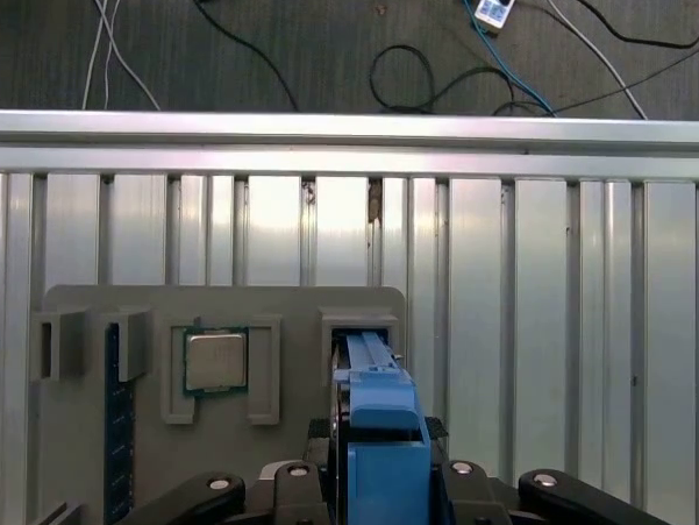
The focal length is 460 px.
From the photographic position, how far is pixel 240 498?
0.106 meters

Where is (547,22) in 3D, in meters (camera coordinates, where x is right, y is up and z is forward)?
(0.494, 0.598, 1.147)

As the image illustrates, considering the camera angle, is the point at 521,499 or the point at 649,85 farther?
the point at 649,85

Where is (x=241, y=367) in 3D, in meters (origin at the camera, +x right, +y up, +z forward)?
(-0.060, -0.058, 0.257)

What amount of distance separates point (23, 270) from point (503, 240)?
0.288m

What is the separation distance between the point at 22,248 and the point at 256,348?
6.06 inches

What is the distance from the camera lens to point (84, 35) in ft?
3.655

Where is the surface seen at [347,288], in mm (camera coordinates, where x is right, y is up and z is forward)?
(-1, -15, 268)

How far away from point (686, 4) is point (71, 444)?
1560 millimetres

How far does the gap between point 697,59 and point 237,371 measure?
4.699 ft

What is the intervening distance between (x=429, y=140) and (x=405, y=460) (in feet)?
0.670

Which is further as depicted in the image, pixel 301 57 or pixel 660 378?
pixel 301 57

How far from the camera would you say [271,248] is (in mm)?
274

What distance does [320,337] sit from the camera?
26.3 cm

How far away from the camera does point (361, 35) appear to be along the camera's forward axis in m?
1.128

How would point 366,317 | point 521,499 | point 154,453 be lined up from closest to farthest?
1. point 521,499
2. point 366,317
3. point 154,453

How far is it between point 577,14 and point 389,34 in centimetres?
48.0

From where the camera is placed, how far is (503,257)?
0.921ft

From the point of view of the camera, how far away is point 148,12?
1116mm

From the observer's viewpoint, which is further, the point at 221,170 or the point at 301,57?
the point at 301,57

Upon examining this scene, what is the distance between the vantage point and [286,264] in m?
0.273

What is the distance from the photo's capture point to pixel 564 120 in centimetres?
28.0

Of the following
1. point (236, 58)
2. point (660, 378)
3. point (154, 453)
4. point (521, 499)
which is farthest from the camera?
point (236, 58)
